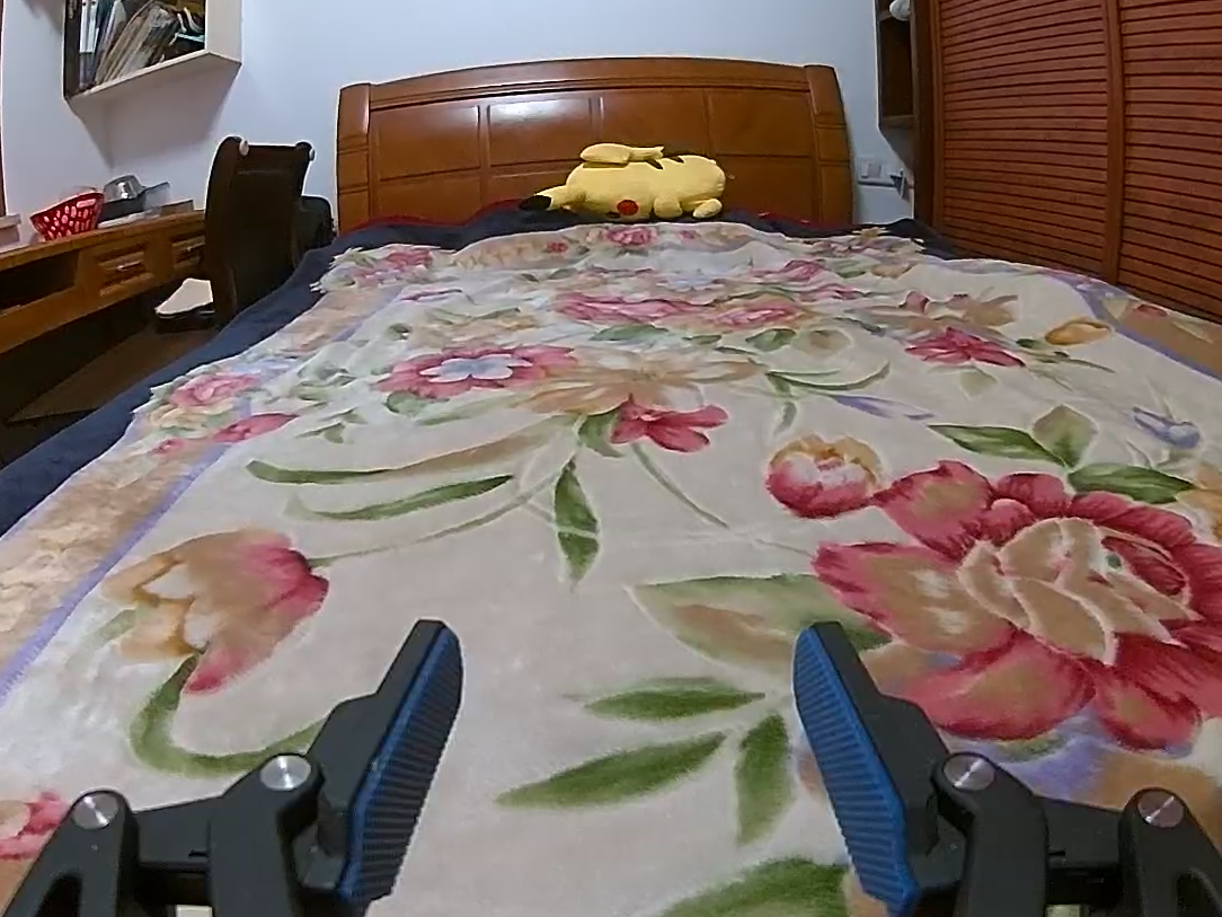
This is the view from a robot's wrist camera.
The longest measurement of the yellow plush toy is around 1.3 ft.
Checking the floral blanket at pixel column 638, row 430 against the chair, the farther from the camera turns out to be the chair.
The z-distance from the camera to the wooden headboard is 5.7 ft.
